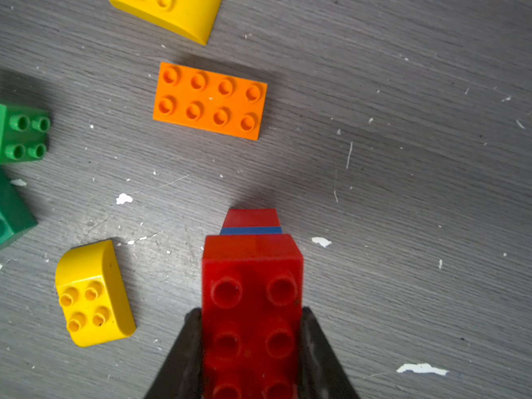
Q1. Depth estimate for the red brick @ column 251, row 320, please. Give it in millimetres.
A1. 83

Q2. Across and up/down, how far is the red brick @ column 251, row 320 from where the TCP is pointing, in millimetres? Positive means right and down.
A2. [-1, -12]

